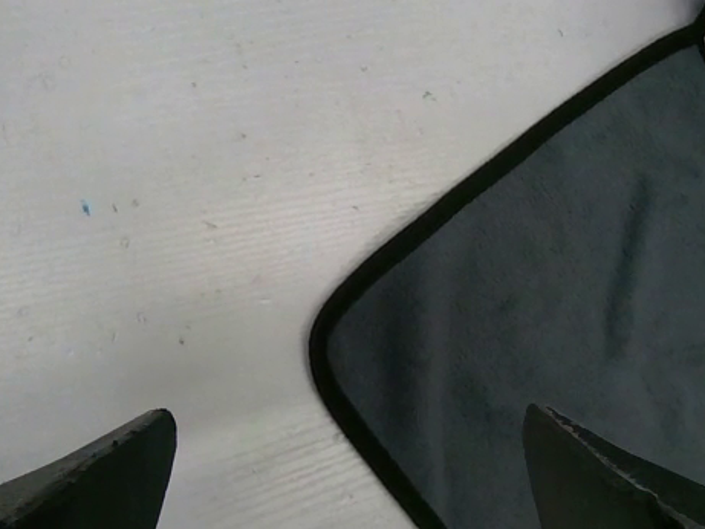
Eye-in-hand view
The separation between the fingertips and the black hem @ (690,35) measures 317 mm.
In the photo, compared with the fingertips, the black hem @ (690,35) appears higher.
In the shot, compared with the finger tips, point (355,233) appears higher.
